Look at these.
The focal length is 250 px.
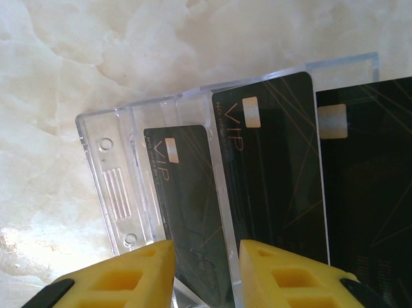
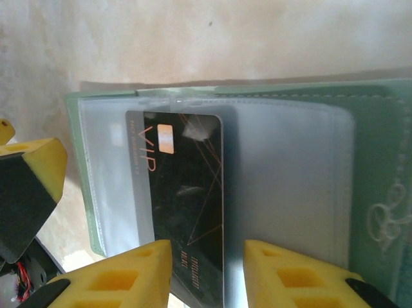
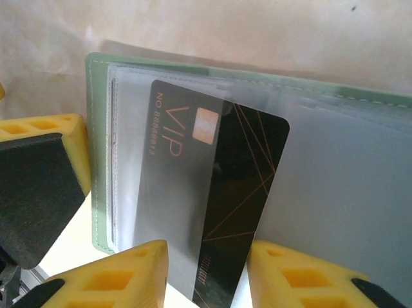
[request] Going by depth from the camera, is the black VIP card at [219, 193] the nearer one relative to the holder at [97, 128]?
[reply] Yes
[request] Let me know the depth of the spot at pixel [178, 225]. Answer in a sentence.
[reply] The spot at pixel [178, 225] has a depth from the camera of 10.8cm.
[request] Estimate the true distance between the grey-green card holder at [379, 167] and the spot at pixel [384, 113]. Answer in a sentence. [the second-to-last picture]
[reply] Measured point to point, the grey-green card holder at [379, 167] and the spot at pixel [384, 113] are 1.4cm apart.
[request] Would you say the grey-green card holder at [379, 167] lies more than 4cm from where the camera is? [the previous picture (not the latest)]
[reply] Yes
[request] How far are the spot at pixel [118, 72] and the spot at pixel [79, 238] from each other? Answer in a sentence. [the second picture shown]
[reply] Measured in 3D, the distance from the spot at pixel [118, 72] to the spot at pixel [79, 238] is 14.3cm.
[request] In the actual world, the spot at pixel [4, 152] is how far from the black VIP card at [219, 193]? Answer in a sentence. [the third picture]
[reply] Taking depth into account, the spot at pixel [4, 152] and the black VIP card at [219, 193] are 7.3cm apart.
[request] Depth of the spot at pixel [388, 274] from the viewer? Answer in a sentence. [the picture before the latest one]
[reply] The distance between the lens and the spot at pixel [388, 274] is 6.9cm.
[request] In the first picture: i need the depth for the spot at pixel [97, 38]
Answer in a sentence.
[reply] The spot at pixel [97, 38] lies at roughly 13.9cm from the camera.
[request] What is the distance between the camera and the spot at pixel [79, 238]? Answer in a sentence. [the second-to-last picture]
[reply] Along the camera's viewing axis, the spot at pixel [79, 238] is 20.0cm out.
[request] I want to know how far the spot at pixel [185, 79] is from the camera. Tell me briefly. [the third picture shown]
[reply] The spot at pixel [185, 79] is at a depth of 9.5cm.
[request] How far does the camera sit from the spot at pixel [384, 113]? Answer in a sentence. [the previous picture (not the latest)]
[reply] The camera's distance to the spot at pixel [384, 113] comes out to 6.3cm.
